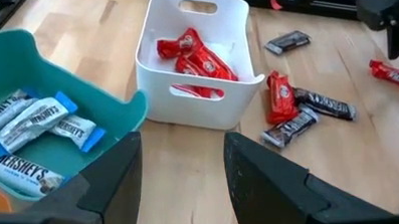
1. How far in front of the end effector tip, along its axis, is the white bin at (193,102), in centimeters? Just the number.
22.8
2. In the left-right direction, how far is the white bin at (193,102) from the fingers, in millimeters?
31 to the right
